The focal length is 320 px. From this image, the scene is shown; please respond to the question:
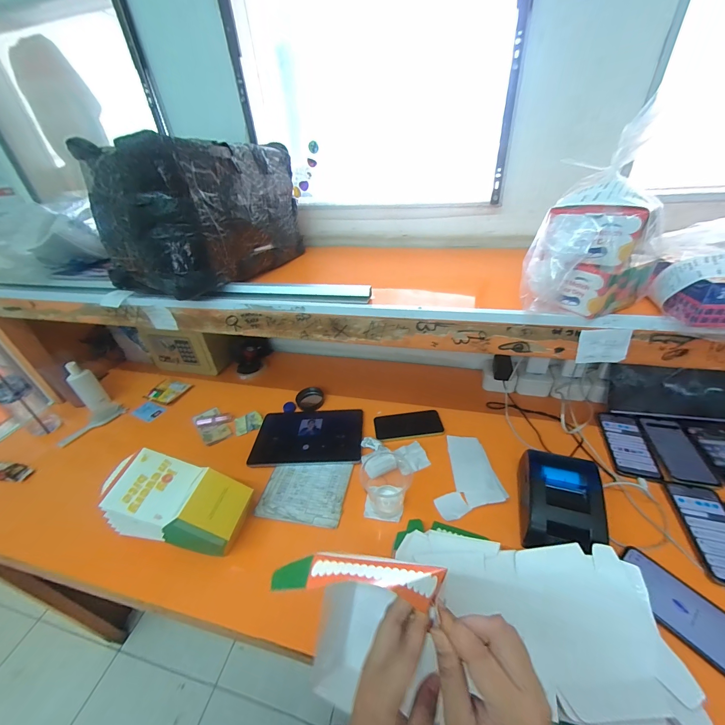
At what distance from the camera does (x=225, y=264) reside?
1.831 feet

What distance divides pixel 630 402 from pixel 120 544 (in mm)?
2862

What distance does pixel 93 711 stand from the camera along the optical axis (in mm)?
1006

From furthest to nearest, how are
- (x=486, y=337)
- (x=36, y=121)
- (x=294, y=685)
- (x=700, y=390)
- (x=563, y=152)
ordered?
(x=700, y=390) → (x=294, y=685) → (x=36, y=121) → (x=563, y=152) → (x=486, y=337)

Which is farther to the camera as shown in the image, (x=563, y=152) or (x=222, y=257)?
(x=563, y=152)

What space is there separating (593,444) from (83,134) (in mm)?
1437

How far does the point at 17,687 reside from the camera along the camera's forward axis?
106.9 cm

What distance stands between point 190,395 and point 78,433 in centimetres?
27.0

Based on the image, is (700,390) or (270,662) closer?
(270,662)

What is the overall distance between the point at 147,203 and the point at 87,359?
876 mm

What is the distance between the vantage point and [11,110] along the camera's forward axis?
83.2 centimetres

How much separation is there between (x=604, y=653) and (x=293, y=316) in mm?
621

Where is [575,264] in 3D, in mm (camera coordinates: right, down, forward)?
(265, -121, 393)

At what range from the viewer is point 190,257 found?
518mm

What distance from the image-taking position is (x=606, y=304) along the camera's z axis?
0.409 m

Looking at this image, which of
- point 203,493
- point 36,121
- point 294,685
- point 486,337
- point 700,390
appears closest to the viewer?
point 486,337

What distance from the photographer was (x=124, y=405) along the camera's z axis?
2.928ft

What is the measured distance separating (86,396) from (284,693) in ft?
3.583

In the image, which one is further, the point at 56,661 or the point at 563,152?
the point at 56,661

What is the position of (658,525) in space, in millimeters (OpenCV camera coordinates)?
(498, 274, 532)

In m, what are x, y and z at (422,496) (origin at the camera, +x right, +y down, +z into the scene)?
(0.113, 0.254, 0.603)

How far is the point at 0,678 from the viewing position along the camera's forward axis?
1086 millimetres

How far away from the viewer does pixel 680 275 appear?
39.8 centimetres
